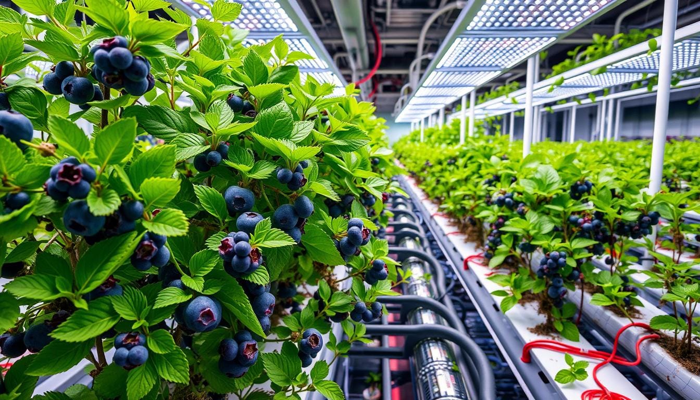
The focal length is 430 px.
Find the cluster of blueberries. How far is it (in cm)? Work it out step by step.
Location: (121, 67)
Edges: (93, 46), (150, 89)
Apparent size = √((150 − 93)² + (89 − 46)²) = 71 px
Real size ≈ 4.5 cm
Depth = focal length × real size ÷ apparent size = 430 × 4.5 ÷ 71 = 27.3 cm
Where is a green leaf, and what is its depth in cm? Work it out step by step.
Location: (87, 322)
Edges: (55, 337), (113, 309)
Apparent size = √((113 − 55)² + (337 − 309)²) = 64 px
Real size ≈ 4.0 cm
Depth = focal length × real size ÷ apparent size = 430 × 4.0 ÷ 64 = 26.9 cm
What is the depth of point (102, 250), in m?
0.262
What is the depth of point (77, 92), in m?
0.287
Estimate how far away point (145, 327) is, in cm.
28.0
